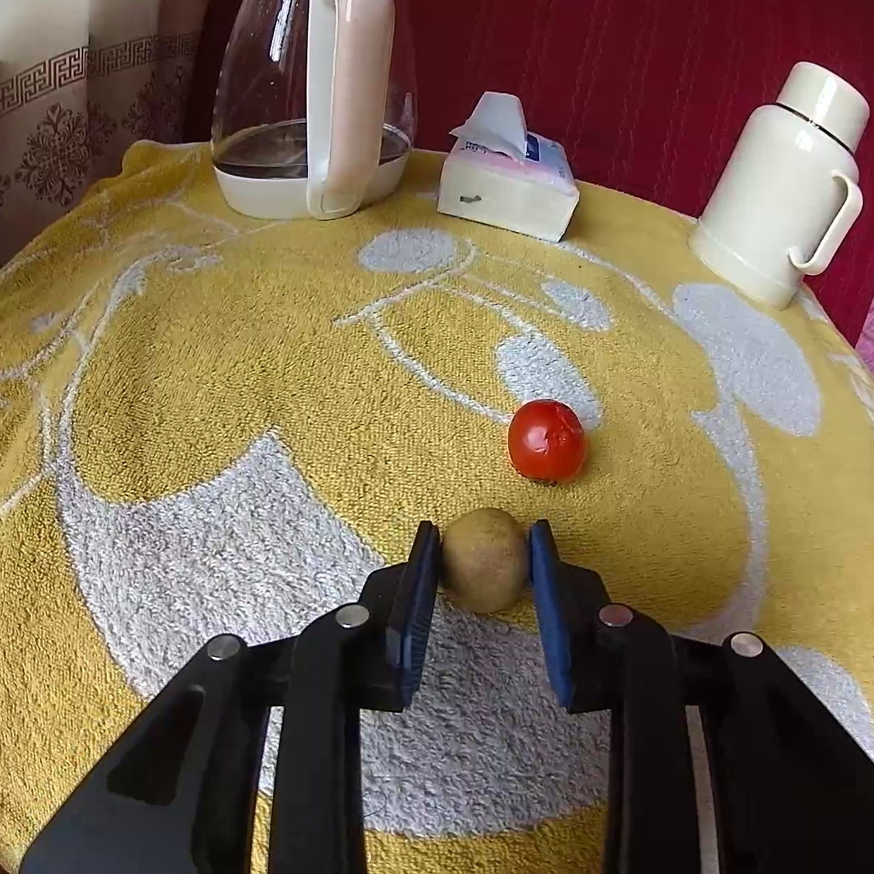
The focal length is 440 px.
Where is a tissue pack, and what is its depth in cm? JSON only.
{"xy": [505, 170], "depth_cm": 25.2}
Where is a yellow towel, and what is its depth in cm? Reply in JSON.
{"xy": [206, 395], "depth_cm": 14.1}
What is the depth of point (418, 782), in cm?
8.4
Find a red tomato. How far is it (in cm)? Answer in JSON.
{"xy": [548, 441], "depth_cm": 14.2}
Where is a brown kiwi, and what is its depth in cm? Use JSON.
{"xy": [485, 564], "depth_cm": 10.9}
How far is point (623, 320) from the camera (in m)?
0.229
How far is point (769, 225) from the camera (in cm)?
29.2
